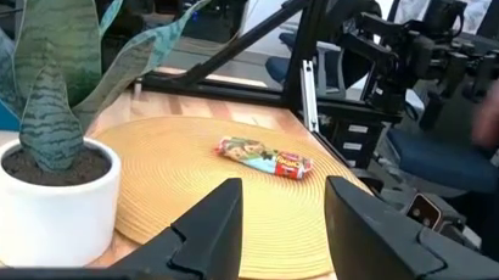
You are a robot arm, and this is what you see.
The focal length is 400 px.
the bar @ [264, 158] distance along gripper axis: 39.4 cm
